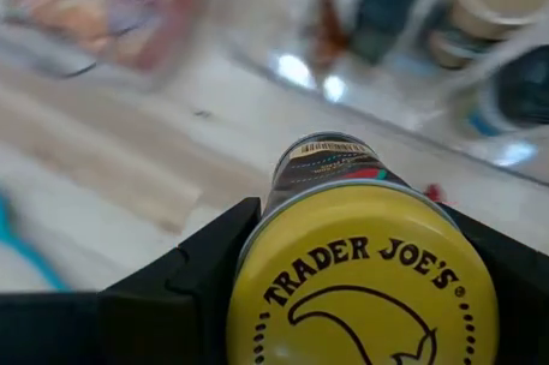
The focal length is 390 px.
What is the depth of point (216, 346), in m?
0.069
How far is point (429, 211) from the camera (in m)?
0.067
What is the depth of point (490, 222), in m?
0.312
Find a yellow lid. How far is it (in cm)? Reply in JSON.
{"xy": [364, 291], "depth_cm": 6.4}
